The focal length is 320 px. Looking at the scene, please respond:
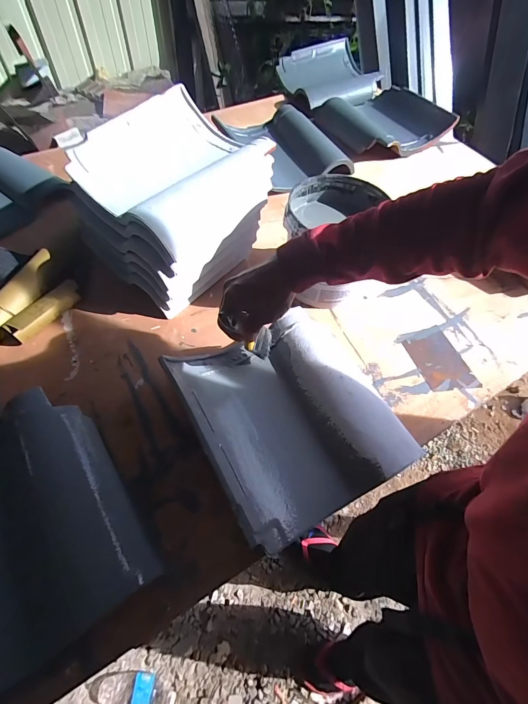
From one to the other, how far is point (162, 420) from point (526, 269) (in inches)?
20.17

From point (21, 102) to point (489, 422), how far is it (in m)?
2.533

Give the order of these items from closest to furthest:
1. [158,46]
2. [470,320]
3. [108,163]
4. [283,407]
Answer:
[283,407], [108,163], [470,320], [158,46]

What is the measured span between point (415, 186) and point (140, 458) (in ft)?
4.005

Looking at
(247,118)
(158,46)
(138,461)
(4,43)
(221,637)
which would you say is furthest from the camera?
(158,46)

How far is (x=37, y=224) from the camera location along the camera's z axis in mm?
797

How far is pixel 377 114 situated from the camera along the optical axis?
3.518ft

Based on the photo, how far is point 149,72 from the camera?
1.574 m

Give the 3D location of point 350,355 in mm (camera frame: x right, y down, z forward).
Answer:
(164, 6, 609)

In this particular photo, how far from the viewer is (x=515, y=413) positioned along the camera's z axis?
1.425 m

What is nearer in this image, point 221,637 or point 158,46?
point 221,637

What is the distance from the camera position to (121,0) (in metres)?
1.366

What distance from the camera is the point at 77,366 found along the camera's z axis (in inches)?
23.11

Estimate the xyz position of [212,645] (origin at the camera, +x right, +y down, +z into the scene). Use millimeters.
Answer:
(-157, 898, 982)

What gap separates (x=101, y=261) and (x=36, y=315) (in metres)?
0.180

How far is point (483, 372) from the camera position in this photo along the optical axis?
2.050 feet

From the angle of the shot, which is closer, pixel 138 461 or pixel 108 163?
pixel 138 461

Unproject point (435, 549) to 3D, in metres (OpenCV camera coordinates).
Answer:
(0.241, 0.279, 0.452)

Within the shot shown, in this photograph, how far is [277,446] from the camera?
0.497 metres

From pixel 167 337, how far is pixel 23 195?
0.563m

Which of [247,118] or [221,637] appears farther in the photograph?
[247,118]

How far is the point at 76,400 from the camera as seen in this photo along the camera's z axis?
0.546 meters

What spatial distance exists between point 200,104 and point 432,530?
2.164m
